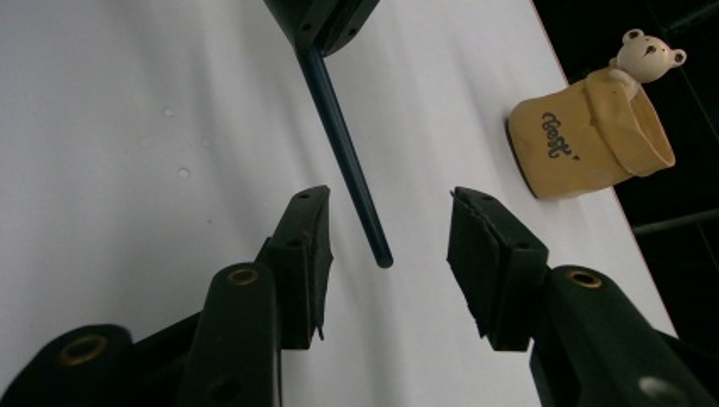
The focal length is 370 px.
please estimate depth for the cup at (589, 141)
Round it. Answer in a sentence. I'd say 0.23 meters.
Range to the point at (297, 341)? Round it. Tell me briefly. Somewhere near 0.07 meters.
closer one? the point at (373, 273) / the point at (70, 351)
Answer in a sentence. Pretty sure it's the point at (70, 351).
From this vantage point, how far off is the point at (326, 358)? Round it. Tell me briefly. About 0.13 meters.
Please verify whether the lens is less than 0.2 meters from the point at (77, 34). yes
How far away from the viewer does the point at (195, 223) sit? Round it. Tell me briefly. Around 0.11 meters.
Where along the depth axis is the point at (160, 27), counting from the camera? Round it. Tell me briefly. About 0.13 meters from the camera.
